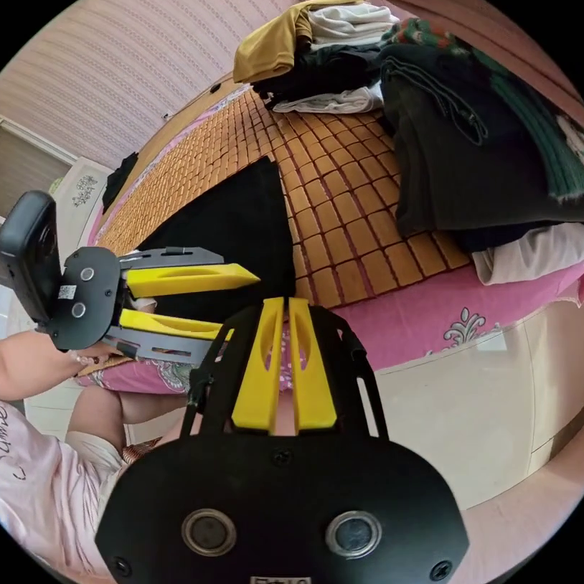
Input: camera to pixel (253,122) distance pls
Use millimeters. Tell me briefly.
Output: In this image, the depth of pixel (253,122) is roughly 395 mm.
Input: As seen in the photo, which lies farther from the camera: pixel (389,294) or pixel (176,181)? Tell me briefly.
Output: Of the pair pixel (389,294) and pixel (176,181), the one farther out is pixel (176,181).
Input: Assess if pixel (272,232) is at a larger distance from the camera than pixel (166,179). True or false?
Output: False.
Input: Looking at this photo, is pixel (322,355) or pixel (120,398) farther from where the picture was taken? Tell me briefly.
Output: When pixel (322,355) and pixel (120,398) are compared by camera distance, the farther is pixel (120,398).
